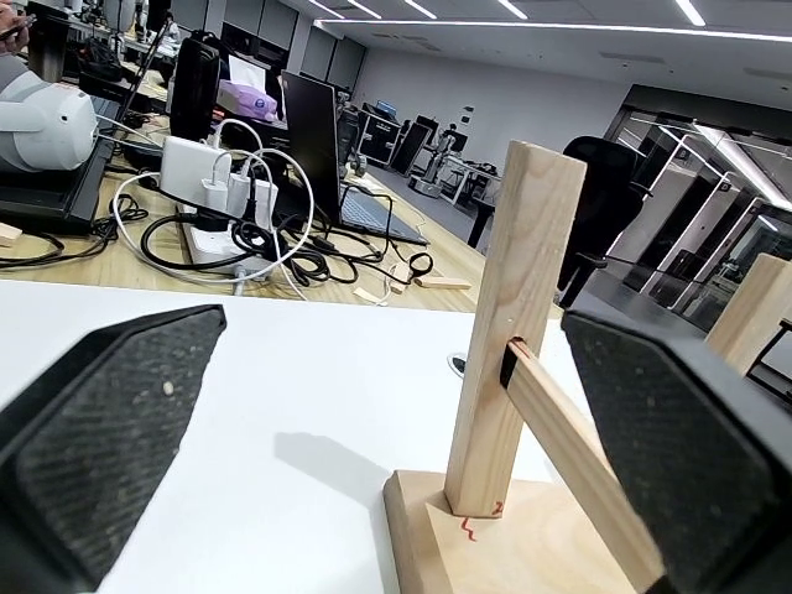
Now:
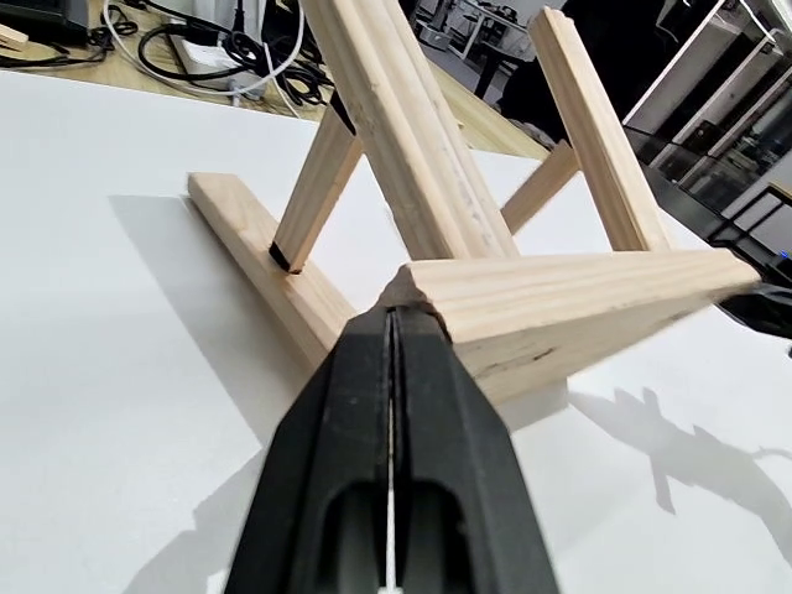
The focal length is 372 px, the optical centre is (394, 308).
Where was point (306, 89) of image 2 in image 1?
[313, 267]
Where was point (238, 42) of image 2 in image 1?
[246, 232]
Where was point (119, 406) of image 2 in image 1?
out of view
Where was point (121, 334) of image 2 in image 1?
out of view
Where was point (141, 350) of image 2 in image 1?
out of view
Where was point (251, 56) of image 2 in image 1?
[260, 241]
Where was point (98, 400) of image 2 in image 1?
out of view
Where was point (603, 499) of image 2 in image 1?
out of view
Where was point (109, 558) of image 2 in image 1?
out of view
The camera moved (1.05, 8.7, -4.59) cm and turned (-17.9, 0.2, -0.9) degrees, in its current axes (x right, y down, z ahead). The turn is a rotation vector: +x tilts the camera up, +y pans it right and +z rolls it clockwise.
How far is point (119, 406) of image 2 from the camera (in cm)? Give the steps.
Match in image 1: out of view, so can't triangulate
Depth by eye ≈ 17.8 cm
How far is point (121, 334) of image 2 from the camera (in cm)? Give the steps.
Match in image 1: out of view, so can't triangulate
Depth by eye ≈ 20.1 cm
